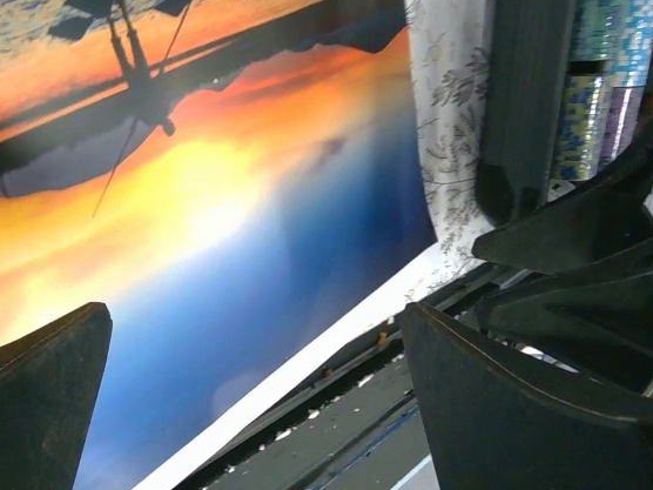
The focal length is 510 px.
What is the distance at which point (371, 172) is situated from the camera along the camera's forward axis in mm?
296

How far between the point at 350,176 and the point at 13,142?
0.173m

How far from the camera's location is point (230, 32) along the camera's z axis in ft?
0.686

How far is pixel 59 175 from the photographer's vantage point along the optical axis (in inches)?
6.81

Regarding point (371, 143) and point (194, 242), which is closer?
point (194, 242)

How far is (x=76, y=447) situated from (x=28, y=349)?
1.38 inches

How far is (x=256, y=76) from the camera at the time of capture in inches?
8.84

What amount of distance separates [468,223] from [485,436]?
0.312 meters

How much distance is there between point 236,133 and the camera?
0.224 m

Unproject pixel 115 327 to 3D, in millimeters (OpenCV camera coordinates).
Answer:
(-89, 35, 203)

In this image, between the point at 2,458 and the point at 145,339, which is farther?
the point at 145,339

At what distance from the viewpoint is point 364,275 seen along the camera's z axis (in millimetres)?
317

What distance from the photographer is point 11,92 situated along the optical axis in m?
0.155

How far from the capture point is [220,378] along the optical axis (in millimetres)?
252

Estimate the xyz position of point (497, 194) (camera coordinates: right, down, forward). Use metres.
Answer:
(0.119, -0.036, 0.374)

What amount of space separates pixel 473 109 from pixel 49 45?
0.926ft

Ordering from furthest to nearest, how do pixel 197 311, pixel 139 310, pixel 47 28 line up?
pixel 197 311
pixel 139 310
pixel 47 28

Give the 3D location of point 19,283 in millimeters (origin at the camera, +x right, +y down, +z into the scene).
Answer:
(-112, 14, 171)

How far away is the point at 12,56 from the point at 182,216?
8.8 cm

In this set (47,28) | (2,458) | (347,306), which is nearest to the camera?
(2,458)

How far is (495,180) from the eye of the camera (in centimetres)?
37.2

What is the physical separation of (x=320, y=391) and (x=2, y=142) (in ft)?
0.760
